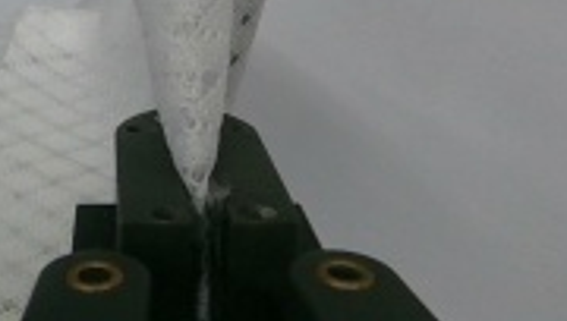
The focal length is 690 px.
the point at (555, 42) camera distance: 8.0in
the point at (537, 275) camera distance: 6.8in
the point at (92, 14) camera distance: 8.5in
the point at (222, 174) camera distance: 3.6in
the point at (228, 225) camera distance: 3.2in
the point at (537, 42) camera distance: 8.0in
